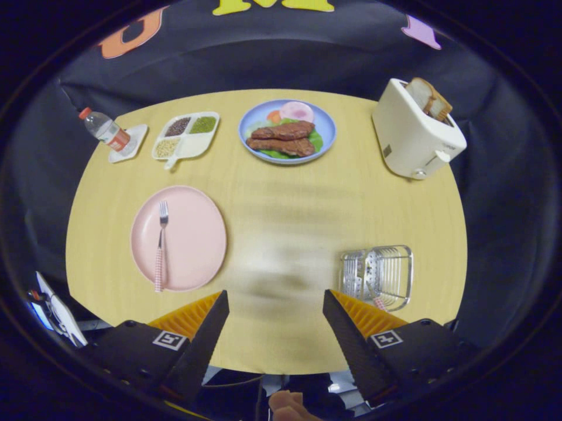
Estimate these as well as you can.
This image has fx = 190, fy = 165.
### So how far away from us is the pink plate at pixel (196, 234) in this picture?
12.1 inches

### Which one is farther, camera-wise: the fork at pixel (160, 251) or the spot at pixel (265, 133)?
the spot at pixel (265, 133)

### Tell me the distance from the viewpoint to the spoon at pixel (372, 286).
10.6 inches

### Range to the spot at pixel (312, 210)?
12.8 inches

